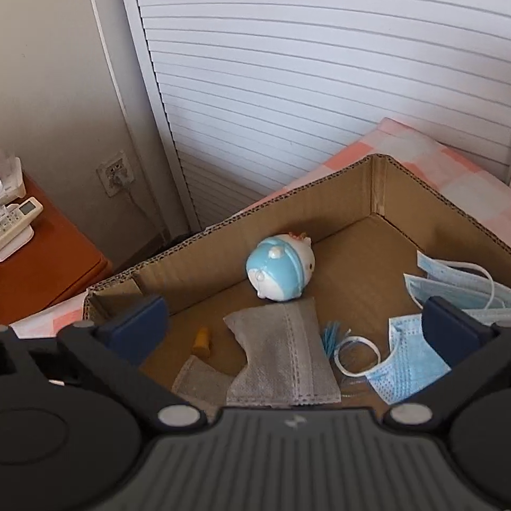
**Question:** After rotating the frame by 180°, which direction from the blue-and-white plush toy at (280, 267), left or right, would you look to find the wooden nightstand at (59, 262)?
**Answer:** right

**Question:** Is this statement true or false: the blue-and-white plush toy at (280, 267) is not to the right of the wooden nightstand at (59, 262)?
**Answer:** false

